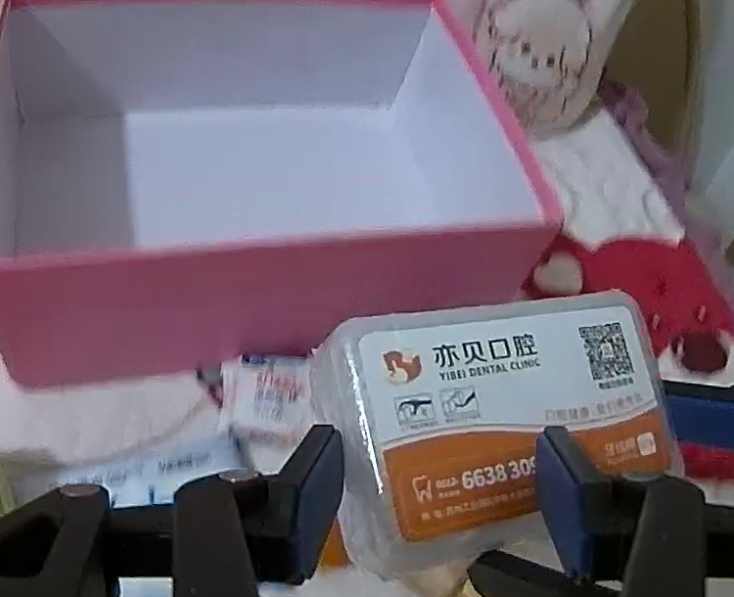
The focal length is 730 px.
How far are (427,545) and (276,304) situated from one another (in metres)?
0.205

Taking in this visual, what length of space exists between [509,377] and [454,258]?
0.634 ft

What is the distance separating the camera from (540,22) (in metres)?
0.502

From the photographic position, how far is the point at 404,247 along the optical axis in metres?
0.332

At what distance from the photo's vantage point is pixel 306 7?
43.4cm

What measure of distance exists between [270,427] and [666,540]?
28.8 centimetres

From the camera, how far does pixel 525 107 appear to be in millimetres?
542

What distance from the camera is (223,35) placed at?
1.426ft

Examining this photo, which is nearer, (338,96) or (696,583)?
(696,583)

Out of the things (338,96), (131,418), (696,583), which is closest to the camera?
(696,583)

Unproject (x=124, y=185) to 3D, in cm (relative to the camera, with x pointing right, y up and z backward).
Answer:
(-15.1, 6.9, -43.6)

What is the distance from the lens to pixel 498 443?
0.522 feet

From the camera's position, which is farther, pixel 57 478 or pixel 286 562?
pixel 57 478

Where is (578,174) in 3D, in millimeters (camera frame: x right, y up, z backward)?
(165, 97, -554)

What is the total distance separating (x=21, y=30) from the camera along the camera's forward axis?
14.96 inches

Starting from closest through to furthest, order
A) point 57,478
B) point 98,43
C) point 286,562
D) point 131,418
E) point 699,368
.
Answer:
point 286,562
point 57,478
point 131,418
point 98,43
point 699,368

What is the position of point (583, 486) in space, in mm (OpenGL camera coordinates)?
(33, -30, -109)

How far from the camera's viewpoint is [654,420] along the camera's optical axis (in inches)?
6.86

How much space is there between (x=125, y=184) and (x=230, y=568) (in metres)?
0.394

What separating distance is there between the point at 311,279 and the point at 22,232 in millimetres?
191

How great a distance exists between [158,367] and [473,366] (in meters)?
0.237

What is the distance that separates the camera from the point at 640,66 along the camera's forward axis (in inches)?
29.58

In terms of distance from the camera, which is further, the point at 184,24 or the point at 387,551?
the point at 184,24
